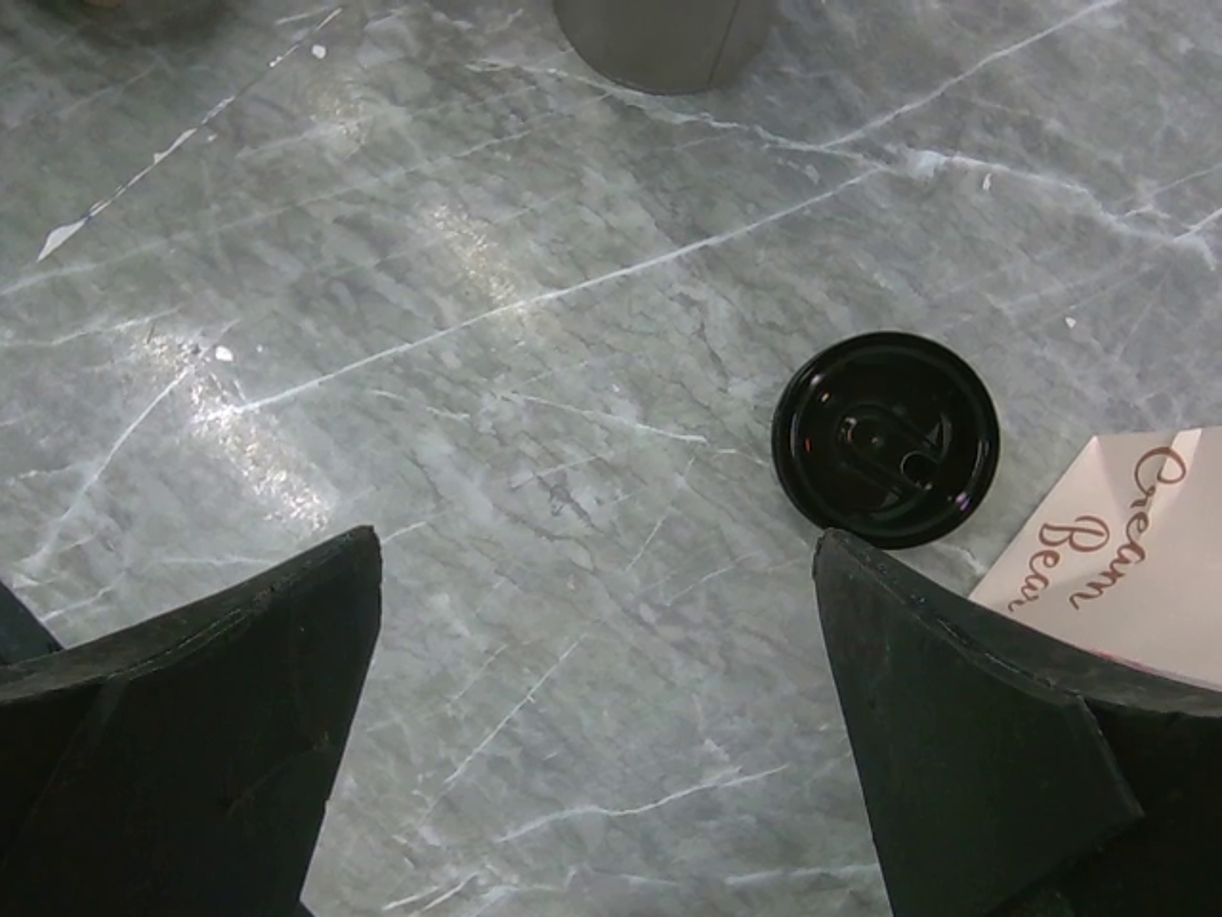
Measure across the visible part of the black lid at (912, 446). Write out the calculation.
True size ≈ 9.0 cm
Opposite edges: (782, 399), (992, 476)
Size in the image = √((992 − 782)² + (476 − 399)²) = 224 px
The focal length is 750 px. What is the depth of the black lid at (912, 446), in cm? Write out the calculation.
Depth = focal length × true size / size in the image = 750 × 9.0 / 224 = 30.1 cm
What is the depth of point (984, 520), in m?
0.347
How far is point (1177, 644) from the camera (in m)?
0.231
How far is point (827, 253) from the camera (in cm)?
34.7
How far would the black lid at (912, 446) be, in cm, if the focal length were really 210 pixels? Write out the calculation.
Depth = focal length × true size / size in the image = 210 × 9.0 / 224 = 8.4 cm
